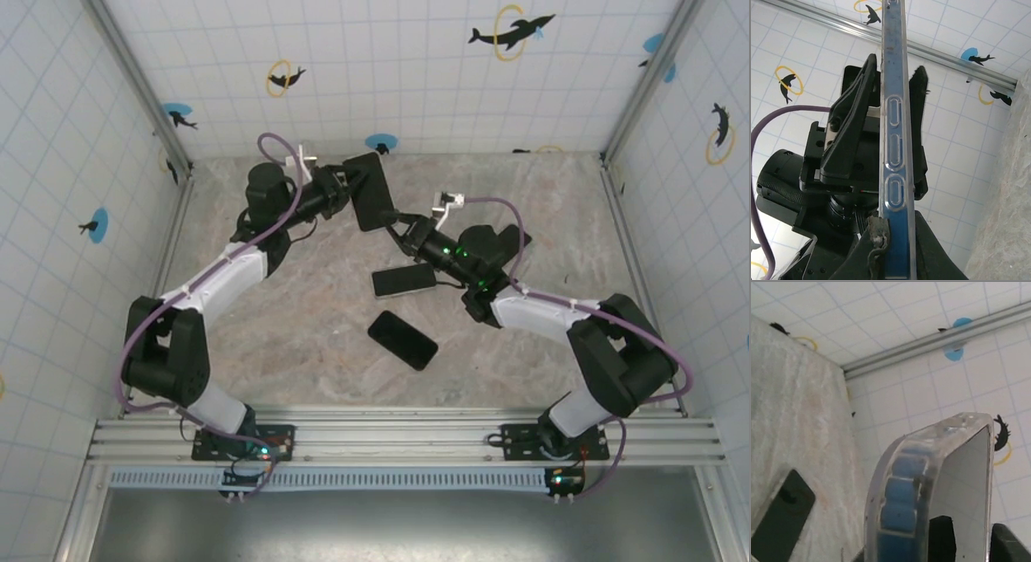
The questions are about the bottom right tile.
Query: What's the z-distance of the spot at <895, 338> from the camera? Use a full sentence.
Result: The spot at <895, 338> sits 779 mm from the camera.
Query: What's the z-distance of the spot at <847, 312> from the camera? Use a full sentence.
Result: The spot at <847, 312> sits 646 mm from the camera.
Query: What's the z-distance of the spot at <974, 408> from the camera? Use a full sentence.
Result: The spot at <974, 408> sits 762 mm from the camera.
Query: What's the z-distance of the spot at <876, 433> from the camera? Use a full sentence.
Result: The spot at <876, 433> sits 843 mm from the camera.
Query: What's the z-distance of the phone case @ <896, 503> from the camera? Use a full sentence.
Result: The phone case @ <896, 503> sits 56 mm from the camera.
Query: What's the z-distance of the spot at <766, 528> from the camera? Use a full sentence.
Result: The spot at <766, 528> sits 440 mm from the camera.
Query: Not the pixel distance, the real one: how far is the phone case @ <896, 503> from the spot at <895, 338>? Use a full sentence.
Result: The vector from the phone case @ <896, 503> to the spot at <895, 338> has a length of 753 mm.
